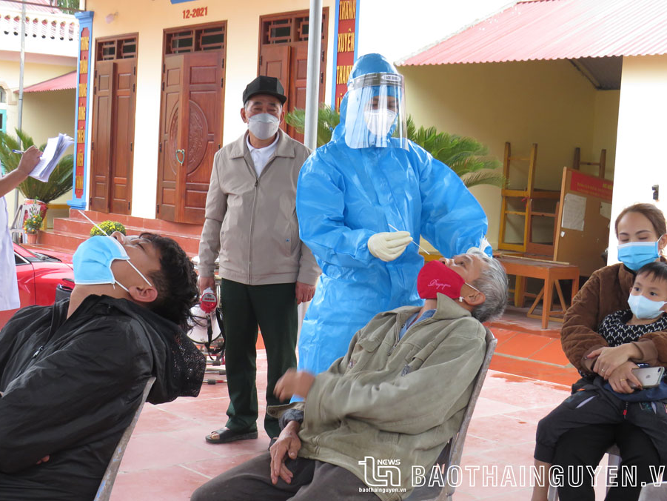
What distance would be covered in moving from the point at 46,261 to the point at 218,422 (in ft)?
7.41

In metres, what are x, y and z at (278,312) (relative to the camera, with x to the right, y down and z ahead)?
(-0.25, 0.28, 3.61)

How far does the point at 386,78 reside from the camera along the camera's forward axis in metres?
2.88

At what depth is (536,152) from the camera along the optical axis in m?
8.90

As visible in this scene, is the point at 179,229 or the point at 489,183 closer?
the point at 489,183

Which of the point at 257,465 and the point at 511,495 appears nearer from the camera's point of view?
the point at 257,465

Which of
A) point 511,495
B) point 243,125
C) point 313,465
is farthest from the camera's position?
point 243,125

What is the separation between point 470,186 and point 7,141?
907cm

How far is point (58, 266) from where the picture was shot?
5485 mm

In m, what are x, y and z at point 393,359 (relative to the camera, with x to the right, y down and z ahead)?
(0.17, 0.30, 2.24)

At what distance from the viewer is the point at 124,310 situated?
6.63 feet

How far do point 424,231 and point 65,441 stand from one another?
1.60 meters

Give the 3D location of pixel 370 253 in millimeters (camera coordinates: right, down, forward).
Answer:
(122, 9, 2646)

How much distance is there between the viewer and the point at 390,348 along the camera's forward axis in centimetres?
231

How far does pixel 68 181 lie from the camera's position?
1415 cm

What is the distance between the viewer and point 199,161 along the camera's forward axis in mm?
10198

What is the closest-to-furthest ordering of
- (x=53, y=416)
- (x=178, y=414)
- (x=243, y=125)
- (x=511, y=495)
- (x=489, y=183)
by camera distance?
(x=53, y=416), (x=511, y=495), (x=178, y=414), (x=489, y=183), (x=243, y=125)

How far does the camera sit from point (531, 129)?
9.35 metres

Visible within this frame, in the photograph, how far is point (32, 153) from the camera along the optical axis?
11.0 ft

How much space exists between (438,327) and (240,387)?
171cm

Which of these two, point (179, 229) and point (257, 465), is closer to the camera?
point (257, 465)

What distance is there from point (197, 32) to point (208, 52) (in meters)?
0.40

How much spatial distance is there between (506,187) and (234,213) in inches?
236
